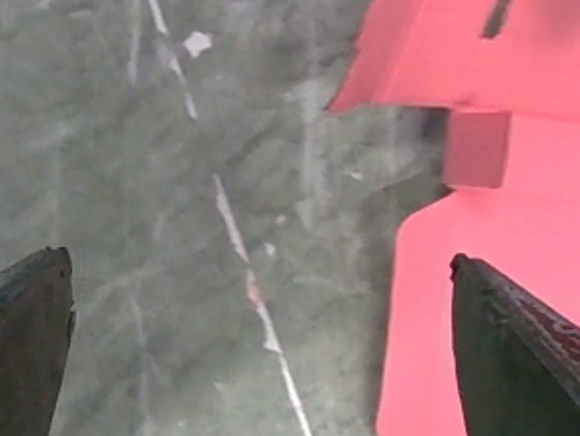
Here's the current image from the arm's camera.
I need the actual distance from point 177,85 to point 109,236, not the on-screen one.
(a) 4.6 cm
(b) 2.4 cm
a
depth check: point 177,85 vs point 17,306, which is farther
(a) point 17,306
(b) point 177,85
b
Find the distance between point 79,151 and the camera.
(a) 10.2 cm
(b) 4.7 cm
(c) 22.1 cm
c
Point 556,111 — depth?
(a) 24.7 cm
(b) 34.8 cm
a
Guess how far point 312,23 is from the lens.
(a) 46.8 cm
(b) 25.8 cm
b
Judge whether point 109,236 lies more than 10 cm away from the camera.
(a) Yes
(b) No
a
